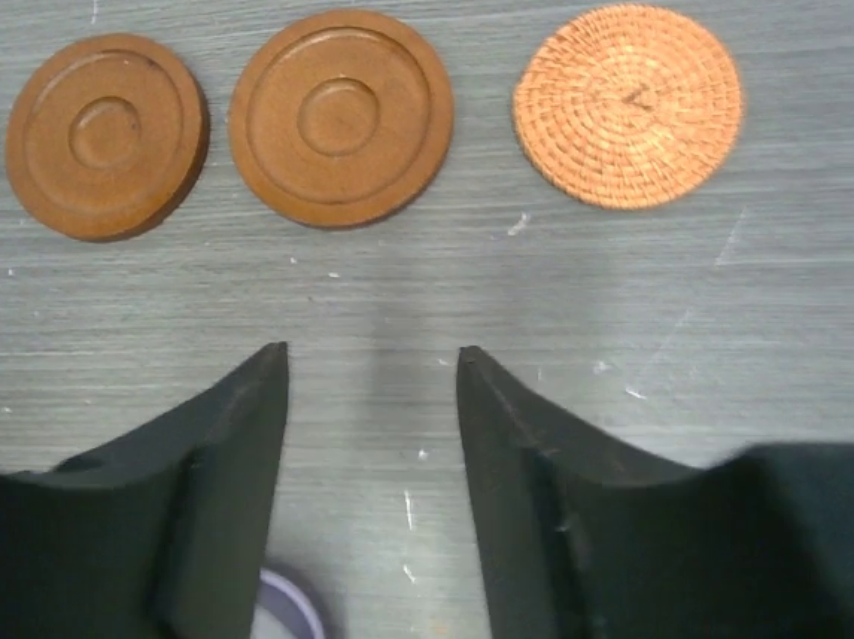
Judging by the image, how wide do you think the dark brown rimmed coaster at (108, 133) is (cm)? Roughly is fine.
About 11 centimetres.

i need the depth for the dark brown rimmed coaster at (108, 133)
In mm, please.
About 300 millimetres.

